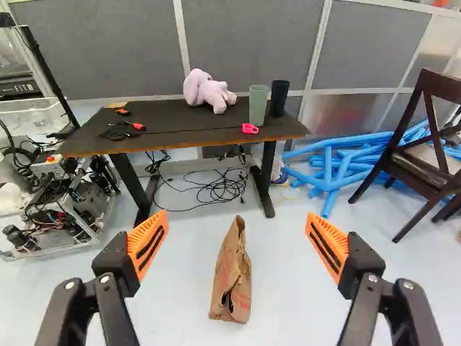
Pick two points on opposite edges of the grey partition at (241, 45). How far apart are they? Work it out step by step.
Physical size: about 80.3 cm
Edge pixels: (188, 45), (313, 45)
Apparent size = 313 - 188 = 125 px
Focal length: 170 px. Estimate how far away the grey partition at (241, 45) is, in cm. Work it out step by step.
Depth = focal length * physical size / apparent size = 170 * 80.3 / 125 = 109.2 cm
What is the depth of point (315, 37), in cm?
108.0
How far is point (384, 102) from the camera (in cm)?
148.5
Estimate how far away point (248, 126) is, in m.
0.81
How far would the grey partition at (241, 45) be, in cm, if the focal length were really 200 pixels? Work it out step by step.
Depth = focal length * physical size / apparent size = 200 * 80.3 / 125 = 128.5 cm
